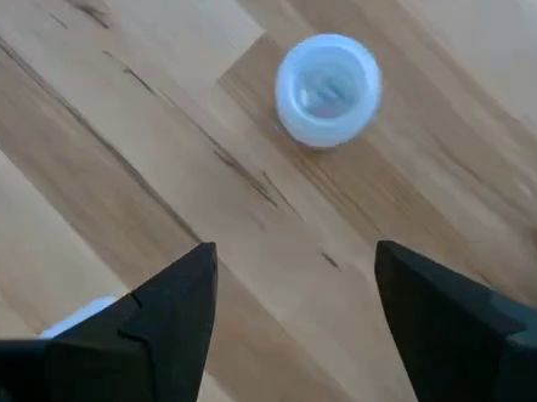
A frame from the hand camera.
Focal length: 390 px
**Question:** Can you tell whether the white cap at 328,75 is broader than 8 cm?
[a] No
[b] Yes
**Answer:** a

